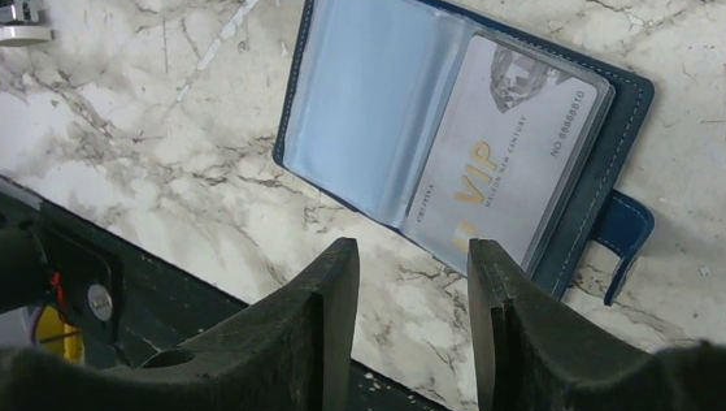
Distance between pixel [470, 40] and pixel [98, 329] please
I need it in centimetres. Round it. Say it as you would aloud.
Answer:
Thirty-seven centimetres.
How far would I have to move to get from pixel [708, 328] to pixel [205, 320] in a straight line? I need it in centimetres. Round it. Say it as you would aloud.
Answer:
Twenty-nine centimetres.
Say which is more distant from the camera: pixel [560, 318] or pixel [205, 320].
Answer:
Pixel [205, 320].
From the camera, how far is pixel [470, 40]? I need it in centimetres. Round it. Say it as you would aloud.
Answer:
Twenty-one centimetres.
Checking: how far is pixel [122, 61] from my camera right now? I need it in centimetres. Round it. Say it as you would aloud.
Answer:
Thirty-seven centimetres.
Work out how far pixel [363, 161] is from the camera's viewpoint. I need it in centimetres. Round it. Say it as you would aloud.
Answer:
Twenty-five centimetres.
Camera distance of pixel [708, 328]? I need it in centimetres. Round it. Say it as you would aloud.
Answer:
Nineteen centimetres.
